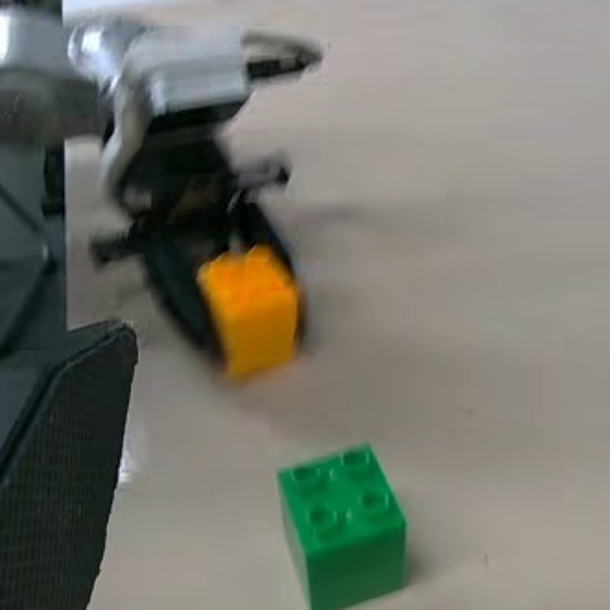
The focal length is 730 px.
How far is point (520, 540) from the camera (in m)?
0.233
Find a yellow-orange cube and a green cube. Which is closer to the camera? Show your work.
Yellow-orange cube: pixel (249, 310), depth ≈ 28.8 cm
Green cube: pixel (343, 529), depth ≈ 20.9 cm
Compare the depths: 20.9 < 28.8
Closer: green cube
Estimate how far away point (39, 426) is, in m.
0.069
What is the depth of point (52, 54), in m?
0.333
